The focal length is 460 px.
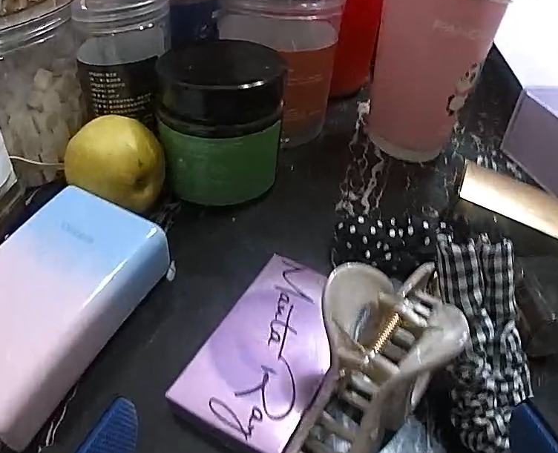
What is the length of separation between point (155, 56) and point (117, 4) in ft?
0.126

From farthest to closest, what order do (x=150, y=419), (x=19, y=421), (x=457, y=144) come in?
(x=457, y=144) → (x=150, y=419) → (x=19, y=421)

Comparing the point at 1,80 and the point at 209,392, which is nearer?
the point at 209,392

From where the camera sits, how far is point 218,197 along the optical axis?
25.3 centimetres

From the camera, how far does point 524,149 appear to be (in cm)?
32.6

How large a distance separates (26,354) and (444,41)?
26.9cm

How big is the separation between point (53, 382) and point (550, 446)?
16.8 centimetres

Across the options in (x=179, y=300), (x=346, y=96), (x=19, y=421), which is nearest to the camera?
(x=19, y=421)

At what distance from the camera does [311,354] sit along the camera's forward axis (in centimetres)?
17.9

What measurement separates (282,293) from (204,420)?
6.8 cm

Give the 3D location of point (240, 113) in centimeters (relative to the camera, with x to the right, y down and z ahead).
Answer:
(-1.9, -5.7, 22.3)

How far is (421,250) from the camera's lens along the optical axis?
8.97 inches

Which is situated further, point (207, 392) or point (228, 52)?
point (228, 52)

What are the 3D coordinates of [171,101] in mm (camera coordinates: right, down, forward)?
(-55, -63, 221)

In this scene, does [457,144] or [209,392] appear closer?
[209,392]

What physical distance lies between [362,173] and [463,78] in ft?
0.308

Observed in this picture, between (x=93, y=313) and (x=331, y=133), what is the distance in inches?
8.87

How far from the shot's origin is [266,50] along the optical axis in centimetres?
24.9

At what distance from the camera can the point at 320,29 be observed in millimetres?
264

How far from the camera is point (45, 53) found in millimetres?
231

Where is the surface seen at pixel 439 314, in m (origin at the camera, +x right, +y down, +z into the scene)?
(0.055, 0.030, 0.148)

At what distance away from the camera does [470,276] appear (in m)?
0.157

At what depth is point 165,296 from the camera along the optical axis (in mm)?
215
